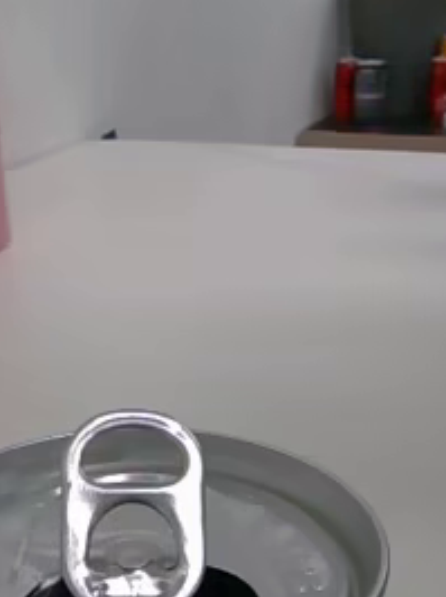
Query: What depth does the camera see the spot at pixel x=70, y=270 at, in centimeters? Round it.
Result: 58 cm
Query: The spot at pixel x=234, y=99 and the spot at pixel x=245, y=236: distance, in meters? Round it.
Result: 0.72 m
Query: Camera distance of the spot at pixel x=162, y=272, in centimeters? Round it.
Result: 57 cm
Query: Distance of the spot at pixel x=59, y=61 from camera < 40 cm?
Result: no
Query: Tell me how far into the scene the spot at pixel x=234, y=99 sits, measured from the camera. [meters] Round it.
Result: 1.31 m
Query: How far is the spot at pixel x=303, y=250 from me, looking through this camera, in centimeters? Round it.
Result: 60 cm
